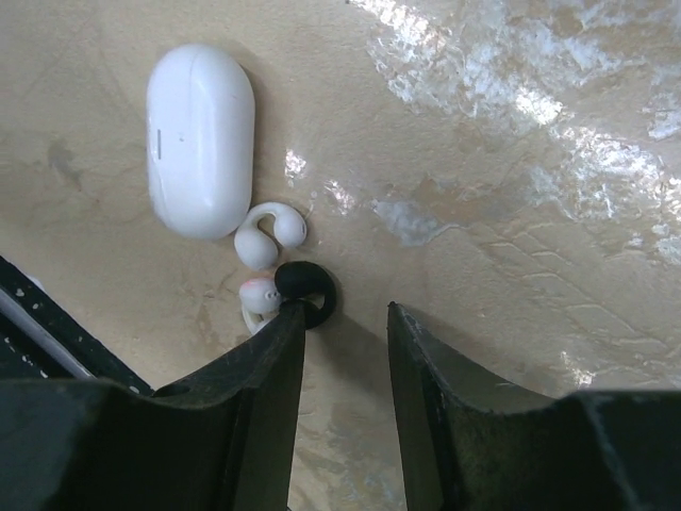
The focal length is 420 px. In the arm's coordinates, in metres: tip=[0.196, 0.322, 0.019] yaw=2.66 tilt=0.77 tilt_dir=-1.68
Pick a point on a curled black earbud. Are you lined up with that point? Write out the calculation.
Curled black earbud: at (299, 279)
Going straight down, the gripper lands at: (353, 306)
Offset right in the image ≈ -0.018 m
Offset up in the image ≈ 0.010 m
Image right, in the arm's axes = (cos(yaw), sin(yaw)) = (cos(2.66), sin(2.66)) = (-0.886, 0.463)
Image up, in the arm's axes = (-sin(yaw), cos(yaw)) = (-0.463, -0.886)
Move = offset right × image right + offset up × image up = -0.018 × (-0.886, 0.463) + 0.010 × (-0.463, -0.886) = (0.011, -0.017) m
Goal = tip + move = (0.196, 0.322) + (0.011, -0.017) = (0.207, 0.305) m
Length of the move = √(0.011² + (-0.017)²) = 0.02025 m
Lined up (within 0.02 m)? 0.02025 ≥ 0.02, so no
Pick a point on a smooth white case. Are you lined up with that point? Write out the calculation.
Smooth white case: at (199, 93)
Going straight down, the gripper lands at: (353, 306)
Offset right in the image ≈ -0.043 m
Offset up in the image ≈ 0.073 m
Image right, in the arm's axes = (cos(yaw), sin(yaw)) = (cos(2.66), sin(2.66)) = (-0.886, 0.463)
Image up, in the arm's axes = (-sin(yaw), cos(yaw)) = (-0.463, -0.886)
Move = offset right × image right + offset up × image up = -0.043 × (-0.886, 0.463) + 0.073 × (-0.463, -0.886) = (0.004, -0.085) m
Goal = tip + move = (0.196, 0.322) + (0.004, -0.085) = (0.200, 0.237) m
Length of the move = √(0.004² + (-0.085)²) = 0.085 m
Lined up (within 0.02 m)? 0.085 ≥ 0.02, so no
